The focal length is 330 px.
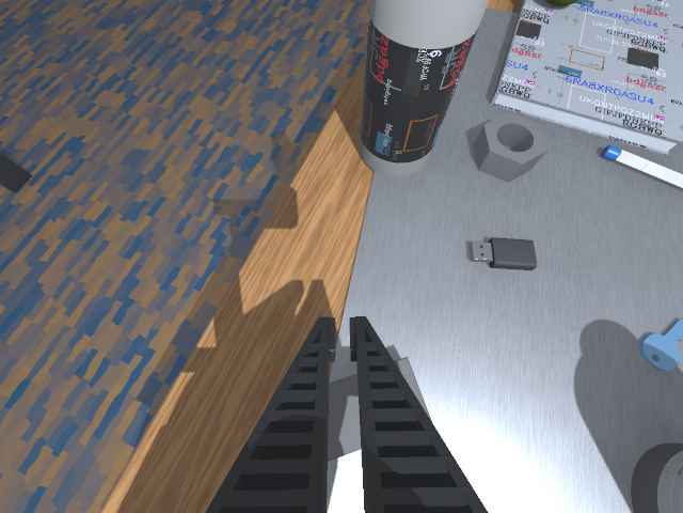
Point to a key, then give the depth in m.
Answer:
(663, 347), 0.188 m

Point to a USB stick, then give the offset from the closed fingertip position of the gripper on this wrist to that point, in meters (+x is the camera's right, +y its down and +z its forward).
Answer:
(505, 253), offset (0.100, -0.027, 0.076)

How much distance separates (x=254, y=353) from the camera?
19.2cm

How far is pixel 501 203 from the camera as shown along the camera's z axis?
22.7 cm

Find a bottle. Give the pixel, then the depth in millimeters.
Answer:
(412, 77), 163 millimeters

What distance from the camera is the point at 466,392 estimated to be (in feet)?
0.595

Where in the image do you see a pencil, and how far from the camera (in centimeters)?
(644, 166), 23.1 centimeters

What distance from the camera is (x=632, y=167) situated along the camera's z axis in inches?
9.23

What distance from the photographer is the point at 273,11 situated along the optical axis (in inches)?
69.63

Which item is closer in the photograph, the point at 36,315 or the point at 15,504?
the point at 15,504

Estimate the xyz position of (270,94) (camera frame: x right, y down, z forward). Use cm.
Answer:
(-32.8, -74.8, 153.8)

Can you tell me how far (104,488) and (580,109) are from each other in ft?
4.421

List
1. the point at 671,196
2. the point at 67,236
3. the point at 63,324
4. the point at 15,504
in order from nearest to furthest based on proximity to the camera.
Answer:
the point at 671,196 < the point at 15,504 < the point at 63,324 < the point at 67,236

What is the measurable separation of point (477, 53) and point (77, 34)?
2.240m

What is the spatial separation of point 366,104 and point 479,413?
7.26 inches

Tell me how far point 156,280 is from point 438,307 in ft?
4.019

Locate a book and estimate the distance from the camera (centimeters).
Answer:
[599, 68], 25.8 centimeters

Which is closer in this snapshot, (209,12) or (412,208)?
(412,208)

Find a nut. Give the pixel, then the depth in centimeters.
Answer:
(512, 138), 23.9 centimeters

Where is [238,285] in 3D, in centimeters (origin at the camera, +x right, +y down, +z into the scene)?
(-6.4, 1.8, 20.7)

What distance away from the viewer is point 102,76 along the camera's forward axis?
1578 millimetres

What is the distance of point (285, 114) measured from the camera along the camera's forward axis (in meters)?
1.490

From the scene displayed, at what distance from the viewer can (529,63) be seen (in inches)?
10.25
